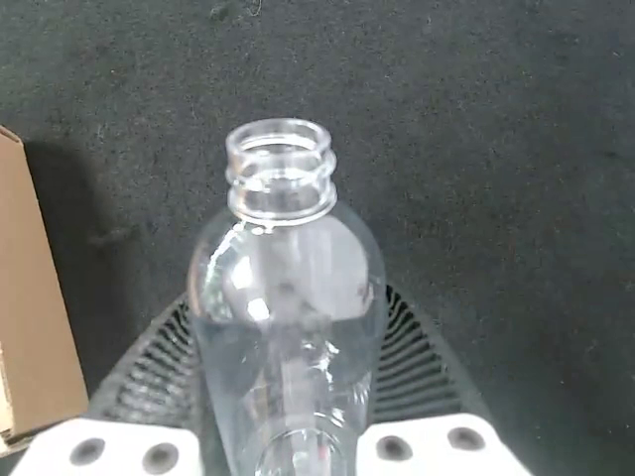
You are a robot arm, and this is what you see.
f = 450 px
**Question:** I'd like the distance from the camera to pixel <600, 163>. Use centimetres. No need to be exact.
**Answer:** about 20 cm

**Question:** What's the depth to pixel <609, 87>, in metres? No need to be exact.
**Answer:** about 0.20 m

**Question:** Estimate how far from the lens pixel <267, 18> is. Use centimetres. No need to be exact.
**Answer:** about 24 cm

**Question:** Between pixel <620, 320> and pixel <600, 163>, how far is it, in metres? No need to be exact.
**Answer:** about 0.07 m

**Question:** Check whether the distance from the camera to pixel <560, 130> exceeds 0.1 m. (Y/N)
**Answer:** Y

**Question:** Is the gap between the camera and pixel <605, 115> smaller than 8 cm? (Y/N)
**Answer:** N

